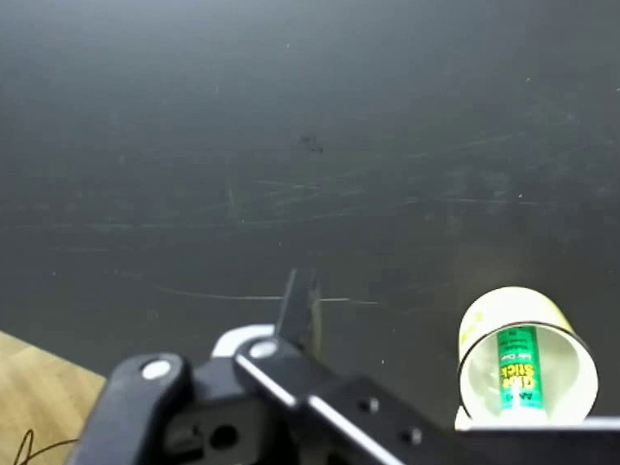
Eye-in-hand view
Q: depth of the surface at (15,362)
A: Roughly 153.1 centimetres.
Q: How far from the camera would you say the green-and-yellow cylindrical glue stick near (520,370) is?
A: Roughly 40.6 centimetres.
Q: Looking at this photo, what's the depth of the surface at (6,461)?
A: Roughly 159.6 centimetres.
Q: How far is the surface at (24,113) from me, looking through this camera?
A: Roughly 51.8 centimetres.
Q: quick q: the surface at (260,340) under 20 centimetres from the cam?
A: Yes.
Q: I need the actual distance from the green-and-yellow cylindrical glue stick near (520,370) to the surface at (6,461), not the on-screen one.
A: Roughly 156.6 centimetres.
